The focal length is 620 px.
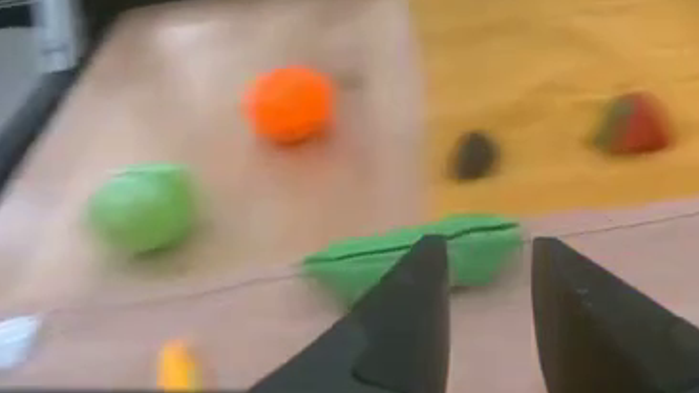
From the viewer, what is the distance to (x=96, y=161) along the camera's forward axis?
42.4 centimetres

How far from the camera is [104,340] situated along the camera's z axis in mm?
305

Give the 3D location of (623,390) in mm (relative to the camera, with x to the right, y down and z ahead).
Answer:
(29, 21, 64)

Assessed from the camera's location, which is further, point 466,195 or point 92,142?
point 92,142

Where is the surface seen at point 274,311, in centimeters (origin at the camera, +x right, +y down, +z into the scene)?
(-3.3, 5.2, 29.5)

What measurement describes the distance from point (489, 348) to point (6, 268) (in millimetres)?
263

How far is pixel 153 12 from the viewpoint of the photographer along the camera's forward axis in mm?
601

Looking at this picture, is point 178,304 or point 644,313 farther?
point 178,304

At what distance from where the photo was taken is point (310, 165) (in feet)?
1.221

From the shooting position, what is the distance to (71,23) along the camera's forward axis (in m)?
0.547

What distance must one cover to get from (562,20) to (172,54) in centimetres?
30.9

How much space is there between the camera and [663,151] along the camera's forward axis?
1.030ft

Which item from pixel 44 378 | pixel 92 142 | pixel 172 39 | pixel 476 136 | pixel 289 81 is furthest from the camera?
pixel 172 39

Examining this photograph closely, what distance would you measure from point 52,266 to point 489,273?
0.233 metres

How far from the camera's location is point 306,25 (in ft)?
1.688

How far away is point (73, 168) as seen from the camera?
0.423 metres

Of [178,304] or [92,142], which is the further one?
[92,142]

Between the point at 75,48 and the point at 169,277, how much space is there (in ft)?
0.981

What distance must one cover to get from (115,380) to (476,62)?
0.287m

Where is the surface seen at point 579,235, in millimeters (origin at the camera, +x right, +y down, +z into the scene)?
(110, 19, 285)

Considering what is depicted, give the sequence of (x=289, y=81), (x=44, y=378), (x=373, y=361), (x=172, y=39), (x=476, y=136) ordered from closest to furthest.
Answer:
(x=373, y=361), (x=44, y=378), (x=476, y=136), (x=289, y=81), (x=172, y=39)

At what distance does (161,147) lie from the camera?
0.420 meters

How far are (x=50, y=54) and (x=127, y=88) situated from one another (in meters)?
0.092
